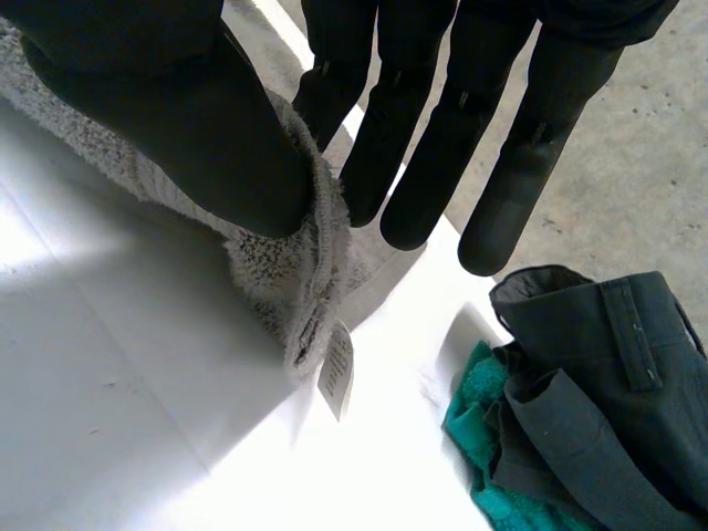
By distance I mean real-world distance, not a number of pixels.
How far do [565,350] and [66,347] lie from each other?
227mm

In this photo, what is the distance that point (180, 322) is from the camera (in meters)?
0.17

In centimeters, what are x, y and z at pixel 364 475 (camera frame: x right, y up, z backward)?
(0.7, -9.7, -19.8)

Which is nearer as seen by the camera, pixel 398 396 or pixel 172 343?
pixel 172 343

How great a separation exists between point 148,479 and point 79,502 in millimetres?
19

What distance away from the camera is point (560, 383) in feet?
0.71

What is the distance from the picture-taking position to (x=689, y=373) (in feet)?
0.71

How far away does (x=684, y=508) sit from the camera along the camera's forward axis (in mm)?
203

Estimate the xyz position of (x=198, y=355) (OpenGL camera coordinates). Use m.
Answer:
(-0.059, -0.037, -0.170)

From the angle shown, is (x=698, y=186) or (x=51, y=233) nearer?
(x=51, y=233)

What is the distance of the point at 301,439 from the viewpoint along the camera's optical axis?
7.20 inches

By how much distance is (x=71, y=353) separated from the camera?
5.32 inches

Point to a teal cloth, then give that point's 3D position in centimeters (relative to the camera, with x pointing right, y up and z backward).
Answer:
(486,433), at (8.0, -10.1, -25.6)

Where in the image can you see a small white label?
(334, 371)

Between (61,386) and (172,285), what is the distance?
2.34 inches

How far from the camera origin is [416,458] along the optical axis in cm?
23.2

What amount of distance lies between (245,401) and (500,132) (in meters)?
0.53

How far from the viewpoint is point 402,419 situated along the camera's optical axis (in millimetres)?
244

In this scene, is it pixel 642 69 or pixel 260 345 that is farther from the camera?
pixel 642 69
